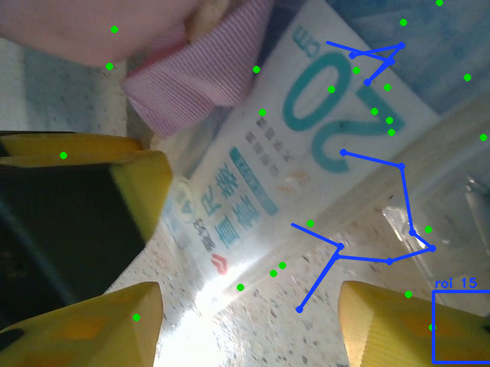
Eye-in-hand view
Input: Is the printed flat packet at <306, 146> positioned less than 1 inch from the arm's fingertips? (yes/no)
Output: no
